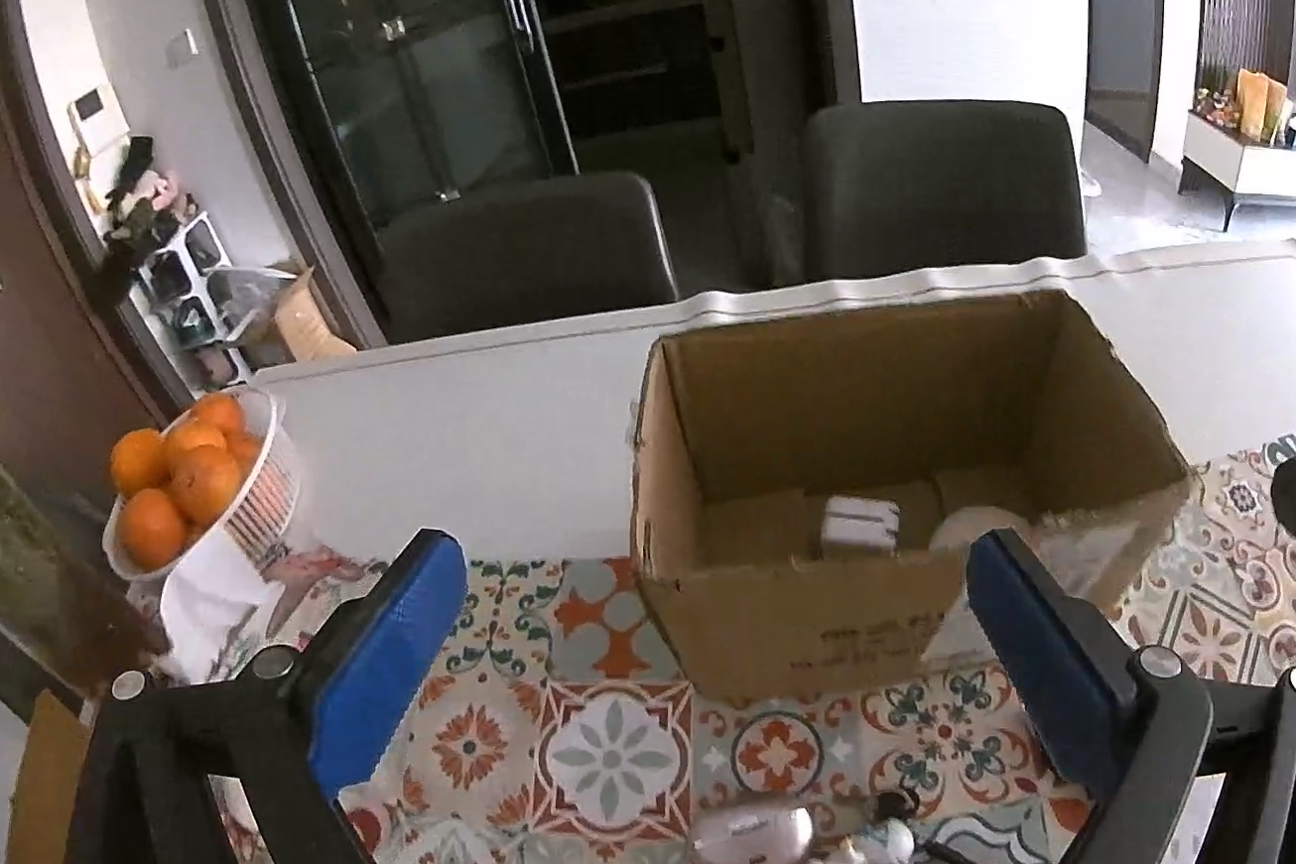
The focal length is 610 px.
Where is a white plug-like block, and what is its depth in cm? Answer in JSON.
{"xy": [855, 527], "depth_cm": 32.8}
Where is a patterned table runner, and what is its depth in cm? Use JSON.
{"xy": [612, 759], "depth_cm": 28.8}
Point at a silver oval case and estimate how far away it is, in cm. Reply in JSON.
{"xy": [751, 842], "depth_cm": 22.0}
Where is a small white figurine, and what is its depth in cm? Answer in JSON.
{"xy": [866, 852], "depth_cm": 20.9}
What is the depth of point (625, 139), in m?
3.214
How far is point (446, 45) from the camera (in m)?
1.249
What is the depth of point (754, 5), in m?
1.313
